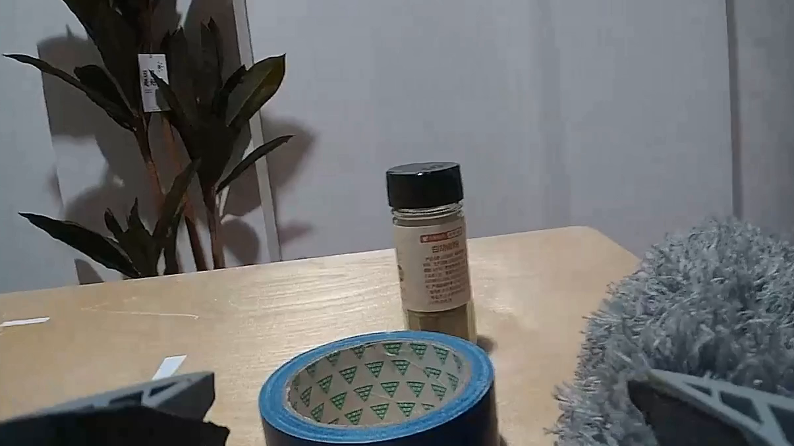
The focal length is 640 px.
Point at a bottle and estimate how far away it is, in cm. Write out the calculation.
Location: (428, 212)
Endpoints: (396, 255), (465, 249)
Apparent size = √((465 - 396)² + (255 - 249)²) = 69 px
Actual size ≈ 3.9 cm
Distance = focal length × actual size / apparent size = 640 × 3.9 / 69 = 36.2 cm
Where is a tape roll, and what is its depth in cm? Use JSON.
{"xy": [381, 434], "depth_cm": 23.1}
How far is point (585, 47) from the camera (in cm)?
166.7
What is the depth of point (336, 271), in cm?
58.4
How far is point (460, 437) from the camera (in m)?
0.241
